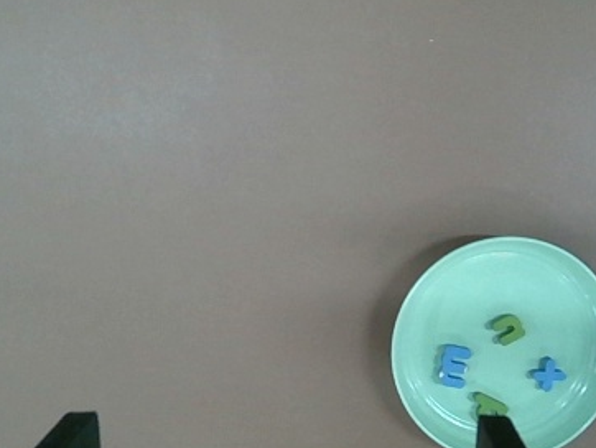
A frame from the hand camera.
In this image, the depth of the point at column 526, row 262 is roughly 55.4 centimeters.
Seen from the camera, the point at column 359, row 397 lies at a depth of 57.9 centimeters.
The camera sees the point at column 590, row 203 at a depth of 55.7 centimeters.
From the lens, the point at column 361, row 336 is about 57.4 centimeters away.
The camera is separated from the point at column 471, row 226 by 56.2 centimeters.
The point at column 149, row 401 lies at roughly 58.5 centimeters from the camera.
